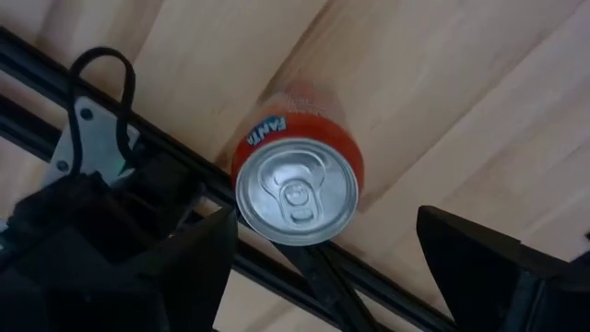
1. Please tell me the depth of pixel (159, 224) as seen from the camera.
About 19.5 cm.
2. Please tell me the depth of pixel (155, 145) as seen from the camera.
About 23.3 cm.
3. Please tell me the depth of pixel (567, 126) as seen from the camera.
About 23.8 cm.
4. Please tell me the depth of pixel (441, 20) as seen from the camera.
About 20.9 cm.
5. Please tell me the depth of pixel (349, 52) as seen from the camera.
About 21.9 cm.
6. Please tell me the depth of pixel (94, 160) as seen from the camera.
About 23.0 cm.
